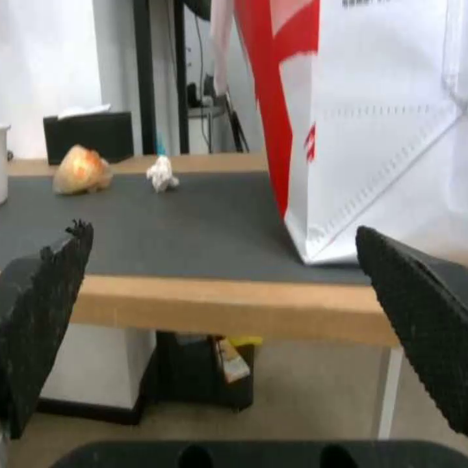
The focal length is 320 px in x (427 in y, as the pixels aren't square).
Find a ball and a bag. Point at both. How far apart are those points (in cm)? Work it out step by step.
Ball: pixel (80, 171), depth: about 52.7 cm
Bag: pixel (393, 123), depth: about 23.7 cm
Gap in the image plane: about 34.4 cm
Depth gap = 52.7 - 23.7 = 29.0 cm
Total distance = sqrt(gap in the image plane^2 + depth gap^2) = sqrt(34.4^2 + 29.0^2) = 45.0 cm
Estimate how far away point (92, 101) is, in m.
0.929
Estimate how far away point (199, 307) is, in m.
0.239
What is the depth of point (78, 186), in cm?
52.8
